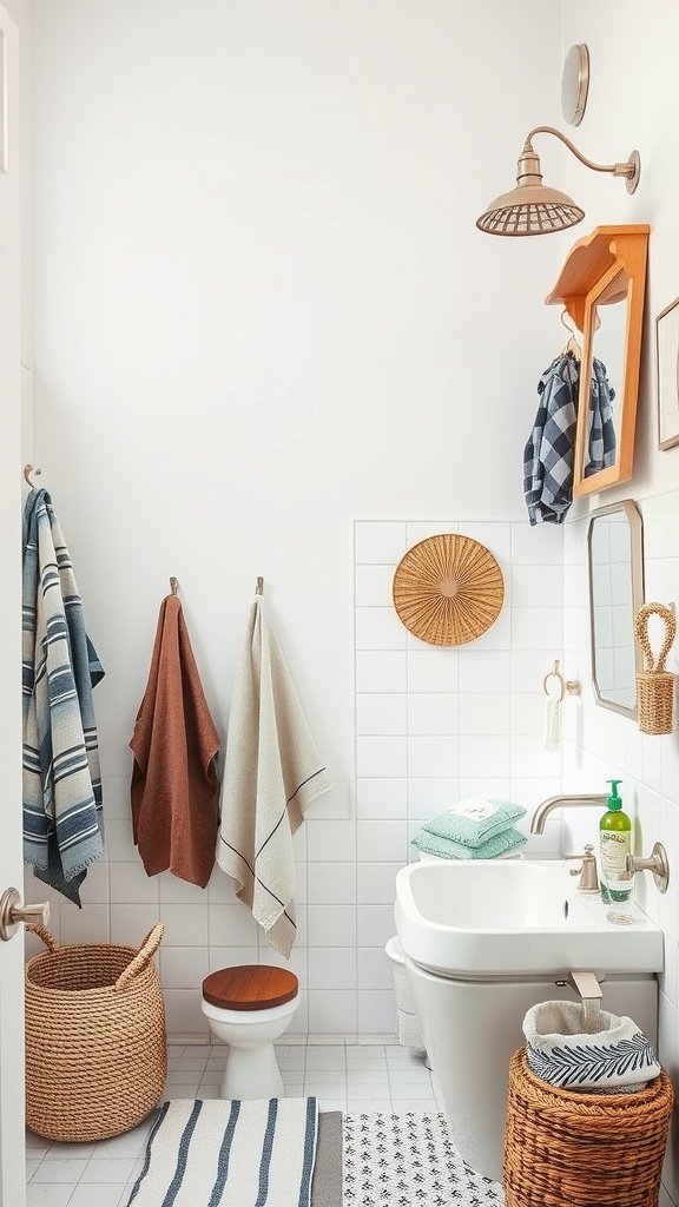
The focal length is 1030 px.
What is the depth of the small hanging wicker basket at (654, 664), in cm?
185.4
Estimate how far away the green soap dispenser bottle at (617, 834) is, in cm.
206.1
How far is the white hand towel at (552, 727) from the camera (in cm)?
276.2
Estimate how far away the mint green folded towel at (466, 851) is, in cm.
267.4
